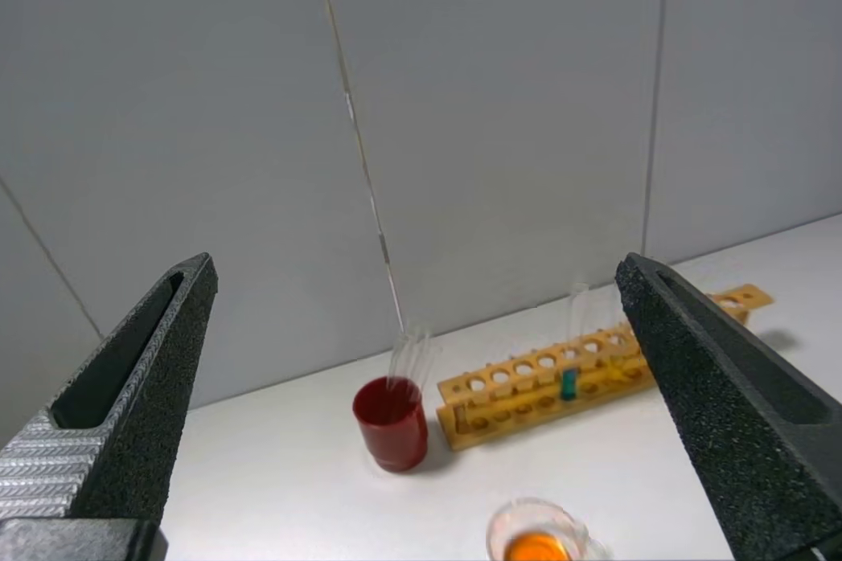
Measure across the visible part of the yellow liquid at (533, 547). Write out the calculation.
Real span ~ 5.6 cm
Edge pixels: (506, 547), (564, 547)
Apparent span = 564 - 506 = 58 px
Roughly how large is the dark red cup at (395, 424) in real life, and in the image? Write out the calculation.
Real span ~ 11.2 cm
Edge pixels: (377, 379), (412, 467)
Apparent span = sqrt((412 - 377)**2 + (467 - 379)**2) = 95 px
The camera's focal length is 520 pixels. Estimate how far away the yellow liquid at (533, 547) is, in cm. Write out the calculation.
Distance = focal length * real span / apparent span = 520 * 5.6 / 58 = 50.2 cm
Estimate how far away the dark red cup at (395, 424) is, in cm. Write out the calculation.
Distance = focal length * real span / apparent span = 520 * 11.2 / 95 = 61.3 cm
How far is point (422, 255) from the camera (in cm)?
73.7
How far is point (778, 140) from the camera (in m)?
0.744
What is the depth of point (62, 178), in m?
0.597
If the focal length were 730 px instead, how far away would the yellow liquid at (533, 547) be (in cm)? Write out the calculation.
Distance = focal length * real span / apparent span = 730 * 5.6 / 58 = 70.5 cm
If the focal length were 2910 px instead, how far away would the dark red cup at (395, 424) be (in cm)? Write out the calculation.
Distance = focal length * real span / apparent span = 2910 * 11.2 / 95 = 343.1 cm
